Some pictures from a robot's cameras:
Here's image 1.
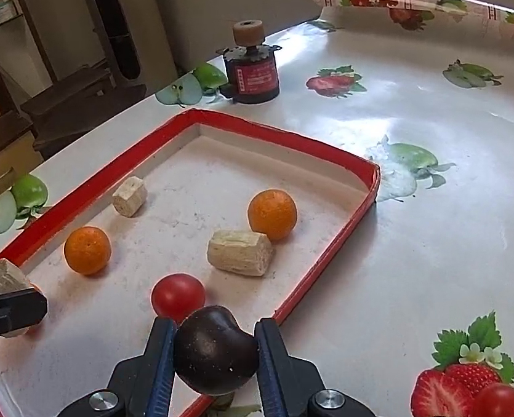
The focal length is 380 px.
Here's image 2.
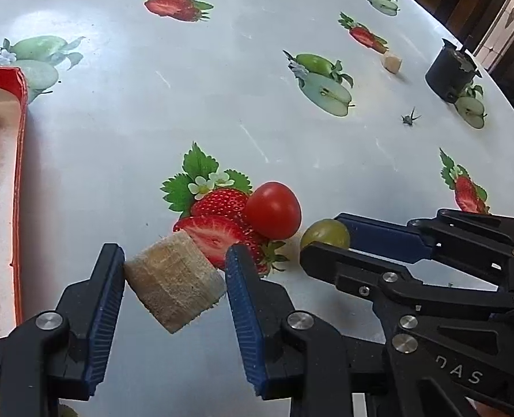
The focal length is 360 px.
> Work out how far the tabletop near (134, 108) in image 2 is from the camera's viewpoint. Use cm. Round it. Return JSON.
{"estimate_cm": 23}
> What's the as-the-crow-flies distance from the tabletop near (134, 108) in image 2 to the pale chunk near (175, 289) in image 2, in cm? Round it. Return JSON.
{"estimate_cm": 16}
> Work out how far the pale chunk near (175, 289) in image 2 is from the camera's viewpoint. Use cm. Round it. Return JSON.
{"estimate_cm": 11}
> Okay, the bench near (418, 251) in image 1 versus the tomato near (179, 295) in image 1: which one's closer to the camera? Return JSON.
{"estimate": "tomato"}
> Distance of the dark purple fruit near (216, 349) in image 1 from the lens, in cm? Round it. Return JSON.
{"estimate_cm": 11}
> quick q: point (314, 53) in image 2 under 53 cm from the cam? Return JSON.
{"estimate": true}
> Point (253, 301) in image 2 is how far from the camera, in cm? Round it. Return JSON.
{"estimate_cm": 9}
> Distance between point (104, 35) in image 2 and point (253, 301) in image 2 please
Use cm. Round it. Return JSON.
{"estimate_cm": 28}
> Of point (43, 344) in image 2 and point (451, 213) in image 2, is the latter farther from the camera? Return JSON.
{"estimate": true}
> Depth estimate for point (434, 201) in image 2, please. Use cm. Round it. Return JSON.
{"estimate_cm": 30}
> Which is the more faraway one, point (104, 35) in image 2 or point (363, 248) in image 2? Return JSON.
{"estimate": "point (104, 35) in image 2"}
